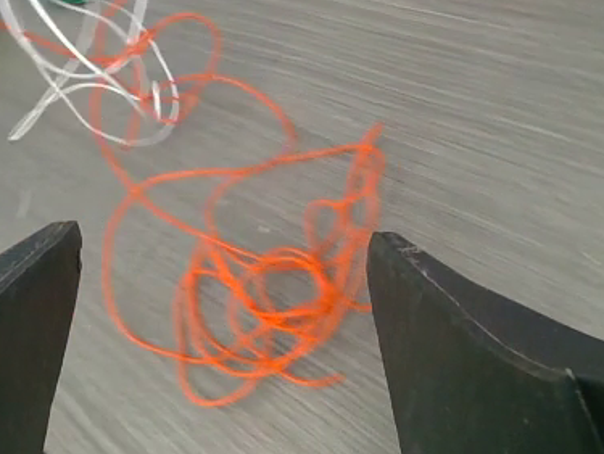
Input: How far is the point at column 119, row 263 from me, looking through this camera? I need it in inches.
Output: 15.1
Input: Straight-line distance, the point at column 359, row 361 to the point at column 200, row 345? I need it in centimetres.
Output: 8.8
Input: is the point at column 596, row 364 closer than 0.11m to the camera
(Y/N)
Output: Y
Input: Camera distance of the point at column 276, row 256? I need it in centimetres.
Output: 34.4
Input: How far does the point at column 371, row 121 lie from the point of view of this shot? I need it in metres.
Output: 0.352
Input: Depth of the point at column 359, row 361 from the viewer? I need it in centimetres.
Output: 30.6
